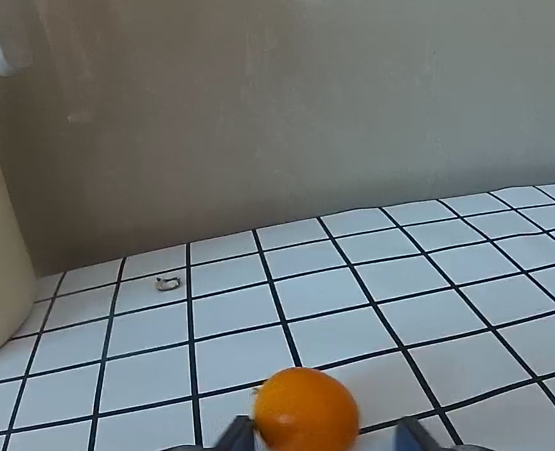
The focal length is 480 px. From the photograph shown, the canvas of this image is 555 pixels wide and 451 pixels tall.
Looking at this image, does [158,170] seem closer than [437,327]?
No

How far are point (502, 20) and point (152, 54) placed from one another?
267 millimetres

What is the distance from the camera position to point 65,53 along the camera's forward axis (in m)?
0.300

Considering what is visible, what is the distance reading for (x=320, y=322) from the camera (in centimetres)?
23.3

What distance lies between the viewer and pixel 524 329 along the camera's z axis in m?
0.204

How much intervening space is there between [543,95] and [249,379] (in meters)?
0.342

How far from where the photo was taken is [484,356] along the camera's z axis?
193 millimetres

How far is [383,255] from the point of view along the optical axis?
0.932ft

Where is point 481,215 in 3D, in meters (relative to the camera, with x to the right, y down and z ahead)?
(0.143, -0.011, 0.320)

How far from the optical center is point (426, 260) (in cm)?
27.3

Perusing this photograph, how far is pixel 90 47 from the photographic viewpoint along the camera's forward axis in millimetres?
302

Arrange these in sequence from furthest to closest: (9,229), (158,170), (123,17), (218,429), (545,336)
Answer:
(158,170), (123,17), (9,229), (545,336), (218,429)

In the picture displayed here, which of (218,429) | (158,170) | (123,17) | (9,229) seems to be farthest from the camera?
(158,170)

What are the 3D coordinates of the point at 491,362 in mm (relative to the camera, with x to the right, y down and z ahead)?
(93, 58, 189)

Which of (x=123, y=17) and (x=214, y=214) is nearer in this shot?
(x=123, y=17)

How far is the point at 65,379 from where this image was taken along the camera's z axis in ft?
0.717

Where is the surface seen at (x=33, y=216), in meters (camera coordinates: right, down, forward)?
(-0.187, -0.014, 0.336)

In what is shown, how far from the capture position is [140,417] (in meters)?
0.189

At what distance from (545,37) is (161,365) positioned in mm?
384

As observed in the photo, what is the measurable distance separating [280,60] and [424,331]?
0.213 m

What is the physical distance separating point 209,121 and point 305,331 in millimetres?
177

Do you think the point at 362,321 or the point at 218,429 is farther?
the point at 362,321

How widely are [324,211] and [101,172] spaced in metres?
0.172
